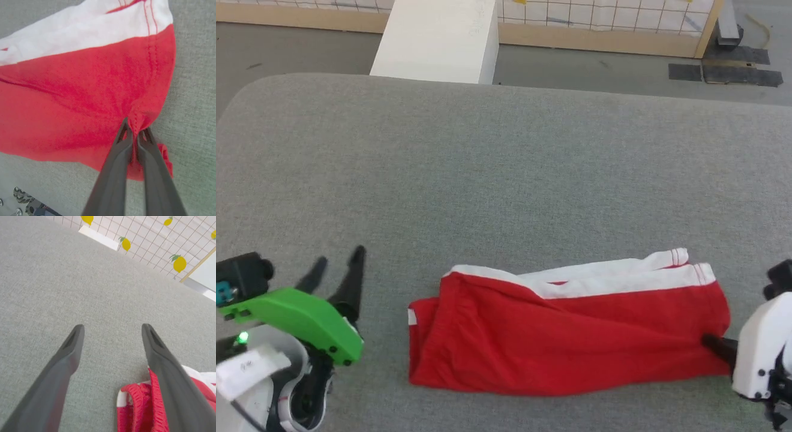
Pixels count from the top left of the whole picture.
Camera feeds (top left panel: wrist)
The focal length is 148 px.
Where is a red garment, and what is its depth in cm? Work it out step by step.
Location: (71, 102)
Edges: (56, 13), (56, 161)
Size in the image = 161 - 13 = 148 px
True size ≈ 13.9 cm
Distance from the camera = focal length * true size / size in the image = 148 * 13.9 / 148 = 13.9 cm
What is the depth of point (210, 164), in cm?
9.5
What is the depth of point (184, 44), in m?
0.097
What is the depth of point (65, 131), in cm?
13.2
